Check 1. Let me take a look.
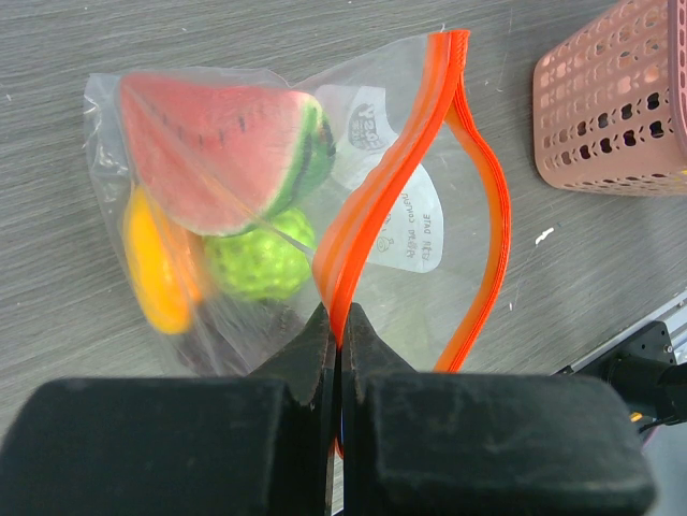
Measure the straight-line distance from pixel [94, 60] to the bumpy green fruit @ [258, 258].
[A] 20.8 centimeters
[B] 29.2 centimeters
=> A
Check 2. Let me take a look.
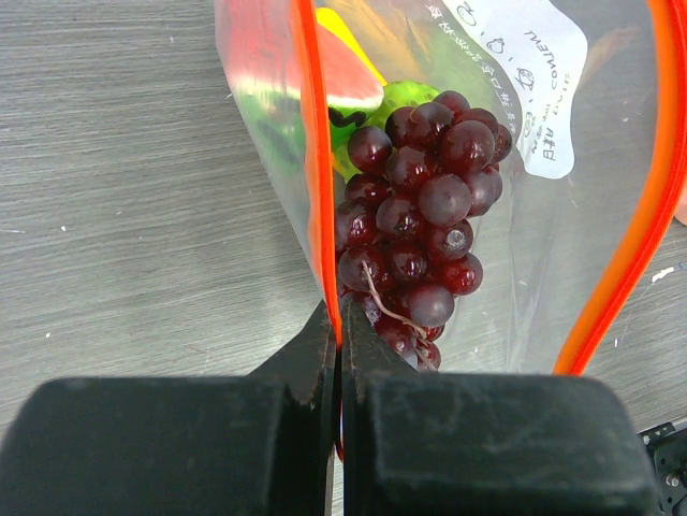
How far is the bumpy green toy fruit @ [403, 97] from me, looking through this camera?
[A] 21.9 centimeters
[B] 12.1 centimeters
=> A
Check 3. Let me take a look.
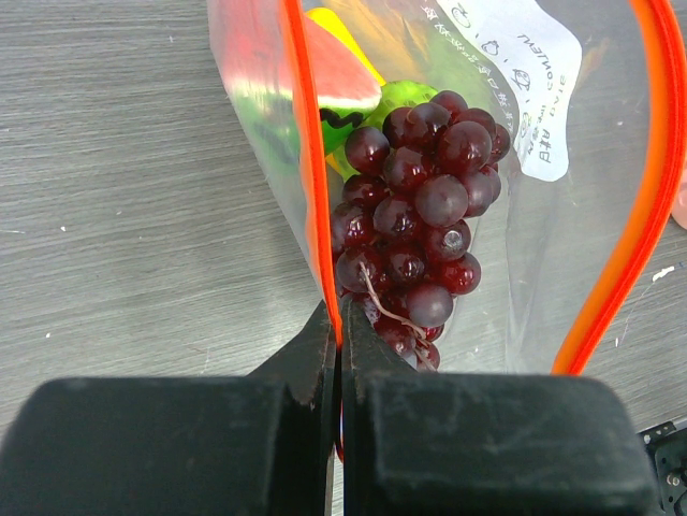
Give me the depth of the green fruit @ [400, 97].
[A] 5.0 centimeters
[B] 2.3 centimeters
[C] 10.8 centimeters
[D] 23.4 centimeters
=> D
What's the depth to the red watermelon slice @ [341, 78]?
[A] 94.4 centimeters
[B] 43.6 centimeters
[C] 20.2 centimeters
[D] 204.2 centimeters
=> C
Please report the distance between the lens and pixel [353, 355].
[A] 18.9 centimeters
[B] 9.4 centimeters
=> B
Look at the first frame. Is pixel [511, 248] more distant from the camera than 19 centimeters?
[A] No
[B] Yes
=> B
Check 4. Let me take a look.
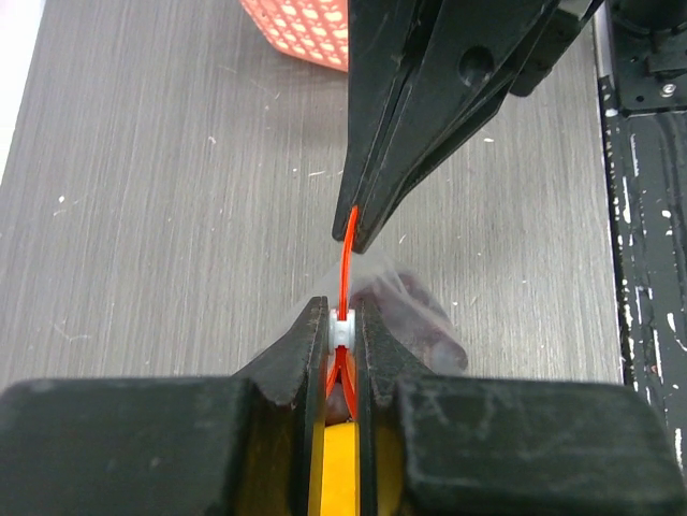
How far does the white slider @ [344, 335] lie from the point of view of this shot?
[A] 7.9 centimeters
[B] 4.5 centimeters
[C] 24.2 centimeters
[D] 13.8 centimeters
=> D
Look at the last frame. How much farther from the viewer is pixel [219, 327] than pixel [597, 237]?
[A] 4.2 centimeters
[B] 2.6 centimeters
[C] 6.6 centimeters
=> C
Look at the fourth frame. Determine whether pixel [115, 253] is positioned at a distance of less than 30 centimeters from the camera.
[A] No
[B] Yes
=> A
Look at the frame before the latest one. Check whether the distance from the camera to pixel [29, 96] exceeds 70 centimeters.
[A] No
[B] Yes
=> A
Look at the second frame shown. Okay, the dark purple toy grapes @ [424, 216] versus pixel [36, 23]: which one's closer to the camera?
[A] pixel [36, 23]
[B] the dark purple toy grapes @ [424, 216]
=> B
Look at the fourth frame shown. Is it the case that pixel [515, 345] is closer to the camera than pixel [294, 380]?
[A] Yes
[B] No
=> B
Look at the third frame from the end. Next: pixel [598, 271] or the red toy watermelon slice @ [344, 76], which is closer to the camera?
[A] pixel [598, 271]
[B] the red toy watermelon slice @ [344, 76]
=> B
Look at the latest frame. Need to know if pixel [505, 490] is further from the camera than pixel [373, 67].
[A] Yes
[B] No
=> B
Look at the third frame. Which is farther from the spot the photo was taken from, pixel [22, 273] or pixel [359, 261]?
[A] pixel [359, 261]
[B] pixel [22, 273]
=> B
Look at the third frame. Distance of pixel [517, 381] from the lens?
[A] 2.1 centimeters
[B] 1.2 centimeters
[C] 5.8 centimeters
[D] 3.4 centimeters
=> D
